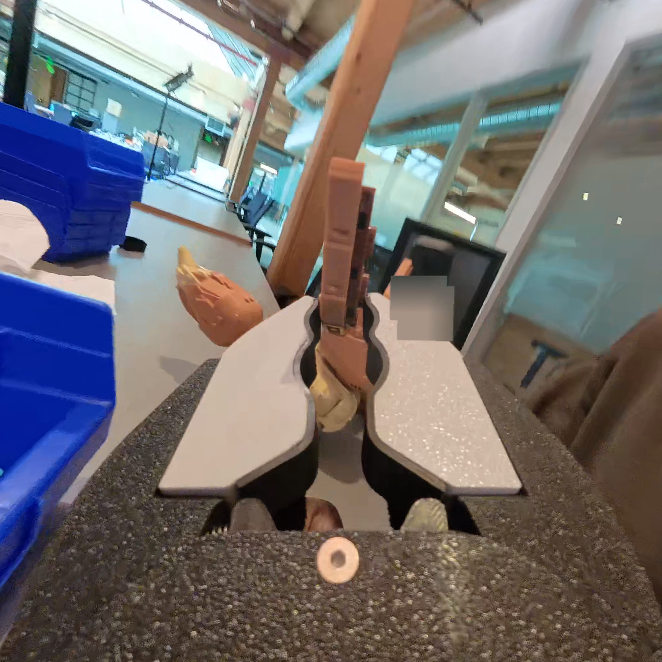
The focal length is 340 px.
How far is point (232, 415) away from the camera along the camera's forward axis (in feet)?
0.257

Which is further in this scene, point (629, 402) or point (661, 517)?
point (629, 402)

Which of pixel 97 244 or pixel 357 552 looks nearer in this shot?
pixel 357 552

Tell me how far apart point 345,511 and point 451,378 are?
0.201 metres

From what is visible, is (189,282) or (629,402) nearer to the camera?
(189,282)

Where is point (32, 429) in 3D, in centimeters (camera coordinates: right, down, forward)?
(-15.2, 5.0, 18.3)

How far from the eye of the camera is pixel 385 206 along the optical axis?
3.795 meters

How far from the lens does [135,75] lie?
4.990 metres

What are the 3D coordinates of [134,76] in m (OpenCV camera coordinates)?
(-2.801, -3.666, 4.983)

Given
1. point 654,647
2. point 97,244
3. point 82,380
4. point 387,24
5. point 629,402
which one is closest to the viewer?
point 654,647

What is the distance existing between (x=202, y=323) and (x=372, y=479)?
0.245 m

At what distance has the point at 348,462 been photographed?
300mm

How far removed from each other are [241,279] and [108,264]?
35.4 cm

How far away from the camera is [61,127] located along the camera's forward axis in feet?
1.840

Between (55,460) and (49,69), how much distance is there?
7.055m

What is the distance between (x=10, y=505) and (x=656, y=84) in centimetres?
265.2

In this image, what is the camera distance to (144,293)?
2.183ft

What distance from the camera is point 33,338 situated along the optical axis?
0.570 ft

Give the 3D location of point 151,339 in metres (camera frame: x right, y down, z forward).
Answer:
(-0.186, 0.008, 0.367)

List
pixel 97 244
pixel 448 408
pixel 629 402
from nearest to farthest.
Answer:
1. pixel 448 408
2. pixel 629 402
3. pixel 97 244

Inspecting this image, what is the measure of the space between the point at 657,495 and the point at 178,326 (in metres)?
0.489

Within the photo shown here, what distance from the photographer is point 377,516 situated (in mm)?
256

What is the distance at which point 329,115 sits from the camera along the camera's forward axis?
1.441 meters
